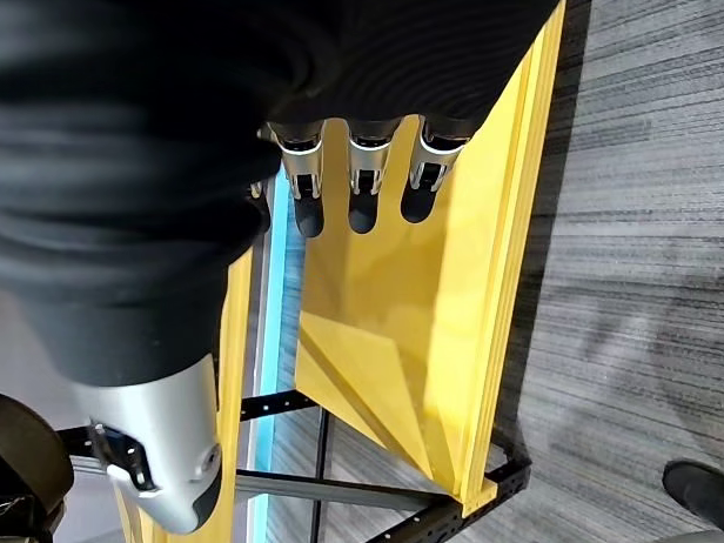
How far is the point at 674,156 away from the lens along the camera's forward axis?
0.49m

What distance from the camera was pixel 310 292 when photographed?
0.74m

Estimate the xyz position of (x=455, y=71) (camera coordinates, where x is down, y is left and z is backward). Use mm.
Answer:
(-41, -19, -80)

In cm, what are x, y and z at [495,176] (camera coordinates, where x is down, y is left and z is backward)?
(-10.6, -15.0, -43.6)

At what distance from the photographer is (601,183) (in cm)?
54.2

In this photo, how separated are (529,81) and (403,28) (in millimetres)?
432

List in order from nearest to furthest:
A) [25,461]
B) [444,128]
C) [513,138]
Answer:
[444,128], [25,461], [513,138]

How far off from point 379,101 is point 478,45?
0.90 inches

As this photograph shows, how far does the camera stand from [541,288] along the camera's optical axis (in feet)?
1.95

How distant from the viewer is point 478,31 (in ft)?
0.23

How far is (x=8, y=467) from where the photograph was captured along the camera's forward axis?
279 mm

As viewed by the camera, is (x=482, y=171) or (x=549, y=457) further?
(x=549, y=457)

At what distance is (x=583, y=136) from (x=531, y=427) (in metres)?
0.44

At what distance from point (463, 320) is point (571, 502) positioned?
1.127ft

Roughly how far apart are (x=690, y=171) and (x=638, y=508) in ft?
1.43

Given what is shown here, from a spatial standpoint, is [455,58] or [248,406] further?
[248,406]

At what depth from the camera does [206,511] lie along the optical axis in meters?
0.08

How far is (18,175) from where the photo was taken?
42mm

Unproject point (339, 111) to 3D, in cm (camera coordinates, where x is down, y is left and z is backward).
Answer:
(-3.8, 0.5, -8.9)

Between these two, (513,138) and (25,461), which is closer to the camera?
(25,461)

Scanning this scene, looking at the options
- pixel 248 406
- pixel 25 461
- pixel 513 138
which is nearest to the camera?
pixel 25 461

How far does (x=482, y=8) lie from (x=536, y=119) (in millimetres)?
421

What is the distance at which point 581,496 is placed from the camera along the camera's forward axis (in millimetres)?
536
